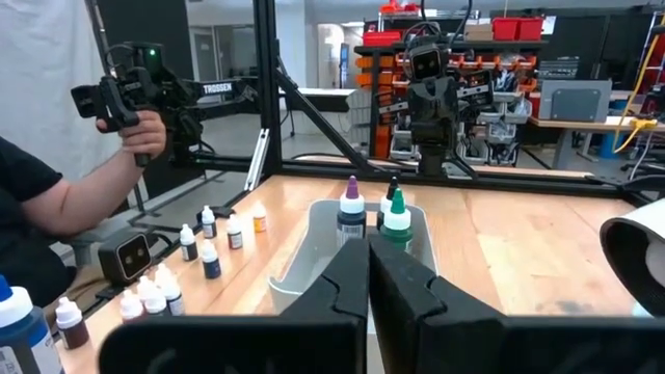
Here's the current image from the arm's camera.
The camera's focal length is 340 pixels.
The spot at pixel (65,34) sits 203cm from the camera.
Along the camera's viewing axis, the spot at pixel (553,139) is 238cm out.
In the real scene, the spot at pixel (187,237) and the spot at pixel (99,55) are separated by 243cm, point to point.
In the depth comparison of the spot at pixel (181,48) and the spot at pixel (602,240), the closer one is the spot at pixel (602,240).
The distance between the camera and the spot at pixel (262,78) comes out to 71cm.
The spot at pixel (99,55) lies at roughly 221cm from the camera.
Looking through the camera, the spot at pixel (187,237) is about 43cm away.
